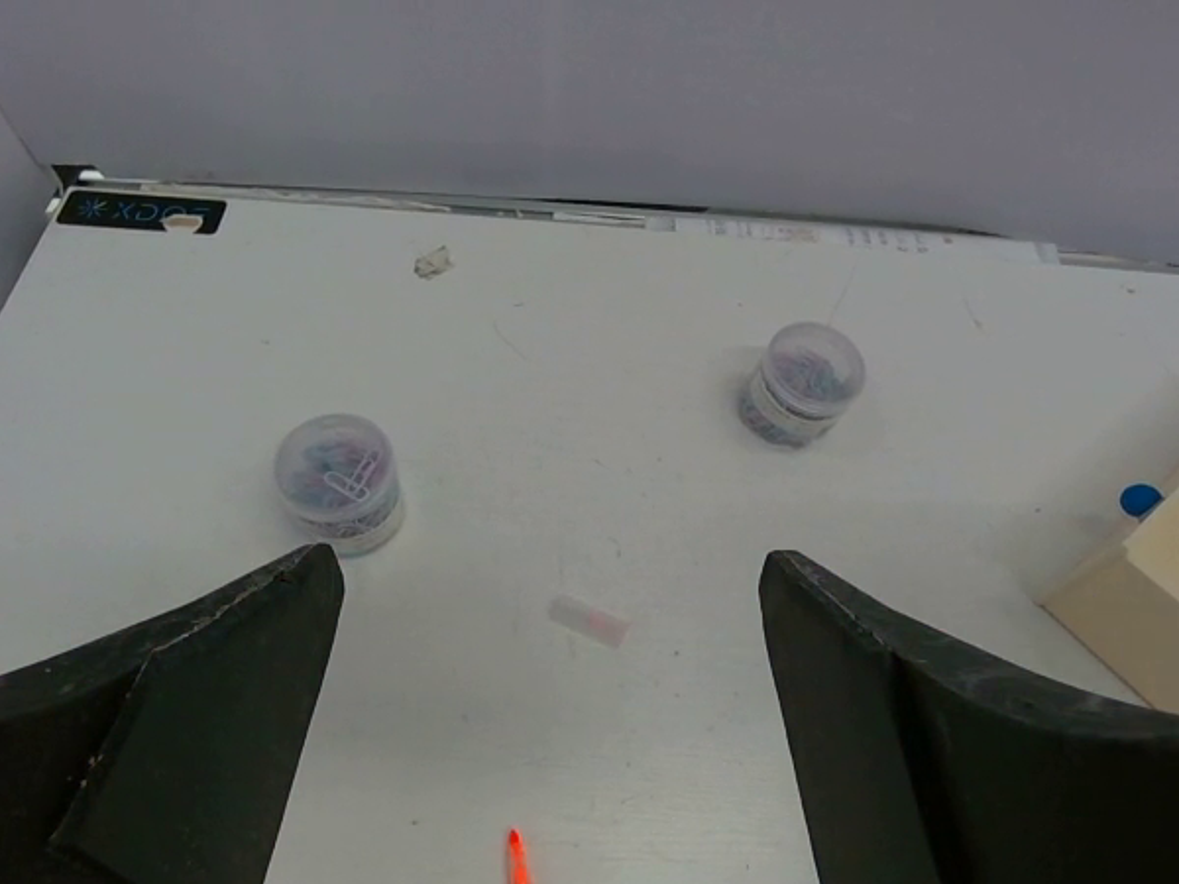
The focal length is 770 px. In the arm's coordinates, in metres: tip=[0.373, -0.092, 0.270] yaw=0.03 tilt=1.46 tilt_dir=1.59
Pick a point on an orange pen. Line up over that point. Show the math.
Orange pen: pixel (521, 879)
Spot straight below the gripper: (512, 806)
Error right in the image ≈ 0.005 m
Error up in the image ≈ -0.030 m
Image right, in the arm's axes = (cos(yaw), sin(yaw)) = (cos(0.03), sin(0.03)) = (1.000, 0.030)
Image up, in the arm's axes = (-sin(yaw), cos(yaw)) = (-0.030, 1.000)
Move = error right × image right + error up × image up = 0.005 × (1.000, 0.030) + (-0.030) × (-0.030, 1.000) = (0.006, -0.030) m
New position = tip + move = (0.373, -0.092) + (0.006, -0.030) = (0.379, -0.122) m
Length of the move = √(0.006² + (-0.030)²) = 0.031 m
Lined up to begin with (within 0.02 m)? 0.031 ≥ 0.02, so no
